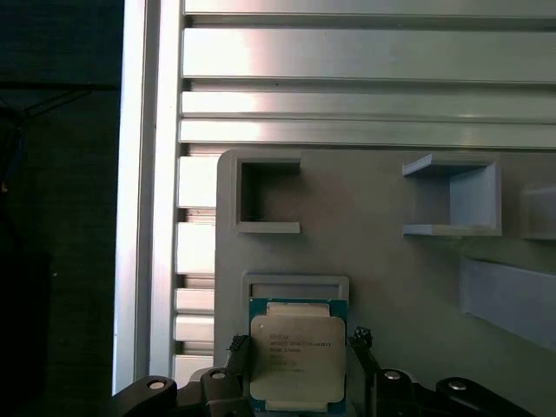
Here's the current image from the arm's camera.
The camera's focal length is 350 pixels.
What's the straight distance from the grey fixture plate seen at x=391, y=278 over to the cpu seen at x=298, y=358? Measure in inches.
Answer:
3.0
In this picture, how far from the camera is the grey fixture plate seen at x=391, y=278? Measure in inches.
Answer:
7.8
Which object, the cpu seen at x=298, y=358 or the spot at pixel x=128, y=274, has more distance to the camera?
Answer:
spot at pixel x=128, y=274
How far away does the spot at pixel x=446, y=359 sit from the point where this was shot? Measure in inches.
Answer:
7.7
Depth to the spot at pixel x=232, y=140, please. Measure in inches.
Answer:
8.2
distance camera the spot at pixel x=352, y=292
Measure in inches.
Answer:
7.8
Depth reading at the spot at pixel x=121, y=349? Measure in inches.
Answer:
8.1
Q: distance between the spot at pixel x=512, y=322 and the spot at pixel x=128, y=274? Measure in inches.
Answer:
8.1
